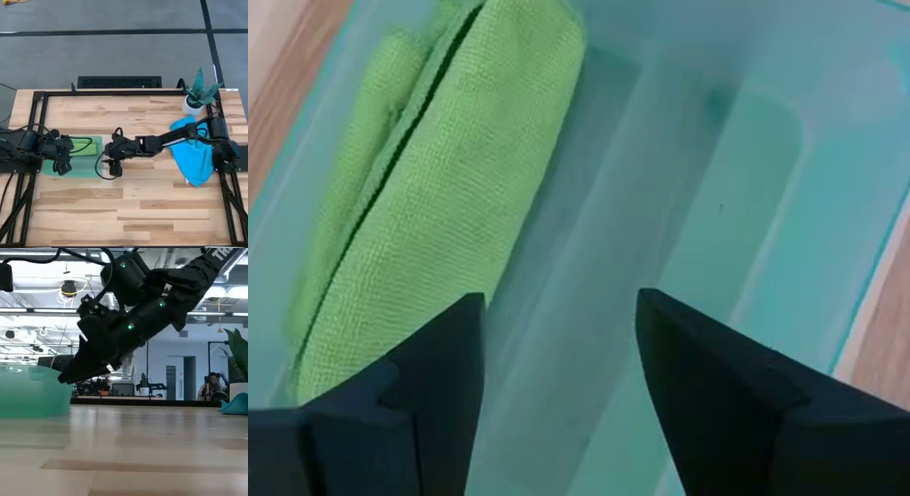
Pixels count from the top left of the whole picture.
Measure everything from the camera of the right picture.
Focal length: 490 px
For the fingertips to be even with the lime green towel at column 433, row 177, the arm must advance 2.5 inches.
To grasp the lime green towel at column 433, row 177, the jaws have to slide left.
